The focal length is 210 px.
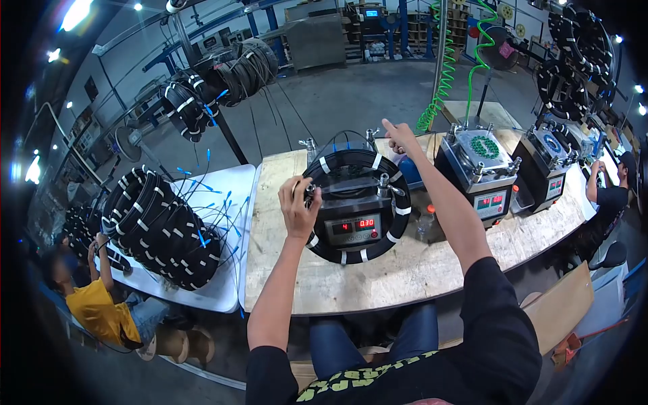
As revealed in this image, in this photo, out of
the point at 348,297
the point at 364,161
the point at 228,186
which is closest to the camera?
the point at 364,161

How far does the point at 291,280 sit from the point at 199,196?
826 millimetres

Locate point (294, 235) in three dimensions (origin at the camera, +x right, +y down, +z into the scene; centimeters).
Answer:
(-10.2, 11.0, 47.6)

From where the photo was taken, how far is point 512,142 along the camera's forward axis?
84.8 cm

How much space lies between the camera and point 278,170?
3.073 feet

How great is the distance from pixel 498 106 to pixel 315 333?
3.288m

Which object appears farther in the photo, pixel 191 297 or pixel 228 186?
pixel 228 186

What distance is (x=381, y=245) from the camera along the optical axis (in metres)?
0.549

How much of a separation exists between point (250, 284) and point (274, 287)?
34.7 cm

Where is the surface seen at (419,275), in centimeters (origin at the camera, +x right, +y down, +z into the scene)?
(26.3, 28.0, 59.4)

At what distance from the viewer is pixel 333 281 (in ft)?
2.044

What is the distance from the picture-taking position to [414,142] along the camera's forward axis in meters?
0.478

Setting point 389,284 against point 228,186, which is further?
point 228,186

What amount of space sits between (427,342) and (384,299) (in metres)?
0.239

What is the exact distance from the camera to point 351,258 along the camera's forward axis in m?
0.549

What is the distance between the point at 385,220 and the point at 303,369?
0.629 meters

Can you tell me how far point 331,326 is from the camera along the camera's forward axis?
0.607 m

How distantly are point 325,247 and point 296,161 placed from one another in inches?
20.41

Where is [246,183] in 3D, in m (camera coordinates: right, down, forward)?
(-0.449, -0.026, 0.952)

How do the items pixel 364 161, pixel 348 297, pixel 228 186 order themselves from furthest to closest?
pixel 228 186
pixel 348 297
pixel 364 161

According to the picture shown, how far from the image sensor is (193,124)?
636 millimetres

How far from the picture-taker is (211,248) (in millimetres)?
668
